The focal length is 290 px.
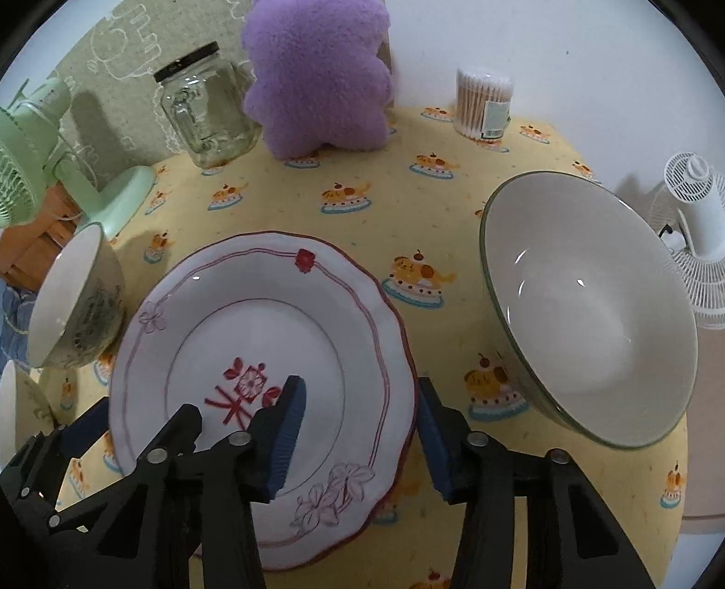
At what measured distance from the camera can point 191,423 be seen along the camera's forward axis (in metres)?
0.11

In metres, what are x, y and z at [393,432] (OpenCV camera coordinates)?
(0.012, 0.052, 0.099)

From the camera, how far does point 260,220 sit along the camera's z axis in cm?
20.8

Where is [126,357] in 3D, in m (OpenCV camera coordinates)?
(-0.146, 0.036, 0.128)

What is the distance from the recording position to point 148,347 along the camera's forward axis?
138 millimetres

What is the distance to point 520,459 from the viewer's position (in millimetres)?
64

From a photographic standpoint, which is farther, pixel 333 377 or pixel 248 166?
pixel 248 166

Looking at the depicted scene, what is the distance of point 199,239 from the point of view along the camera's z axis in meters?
0.21

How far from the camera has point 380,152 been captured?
0.774 feet

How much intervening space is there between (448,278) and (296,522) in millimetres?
151

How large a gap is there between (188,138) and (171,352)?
0.731ft

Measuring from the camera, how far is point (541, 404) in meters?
0.08

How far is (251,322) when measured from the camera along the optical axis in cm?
15.5

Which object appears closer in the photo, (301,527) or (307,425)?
(301,527)

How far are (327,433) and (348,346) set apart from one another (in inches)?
1.72

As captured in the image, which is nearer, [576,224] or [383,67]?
[576,224]

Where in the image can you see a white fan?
(697, 227)

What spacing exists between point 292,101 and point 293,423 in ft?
0.76
